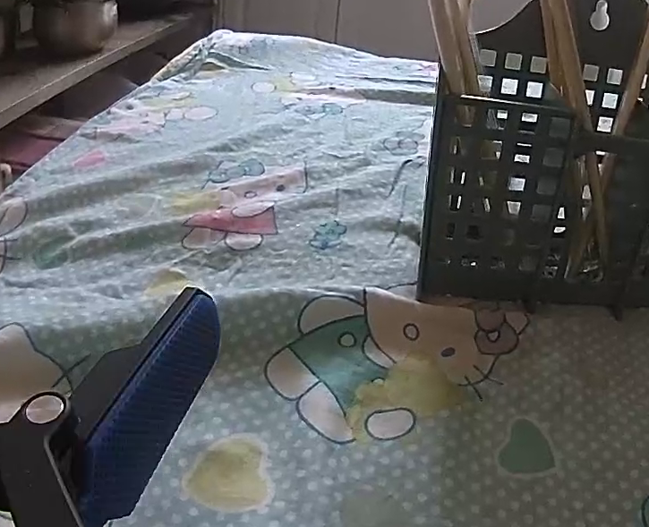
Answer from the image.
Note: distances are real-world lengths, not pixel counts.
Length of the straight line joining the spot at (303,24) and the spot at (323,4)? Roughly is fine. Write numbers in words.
ten centimetres
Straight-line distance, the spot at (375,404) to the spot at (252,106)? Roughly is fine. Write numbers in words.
thirty-four centimetres
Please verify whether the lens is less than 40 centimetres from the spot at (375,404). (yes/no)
yes
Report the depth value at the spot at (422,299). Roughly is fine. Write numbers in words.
twenty-seven centimetres
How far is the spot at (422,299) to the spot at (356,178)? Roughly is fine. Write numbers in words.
thirteen centimetres
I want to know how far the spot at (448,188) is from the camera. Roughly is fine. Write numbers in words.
twenty-four centimetres
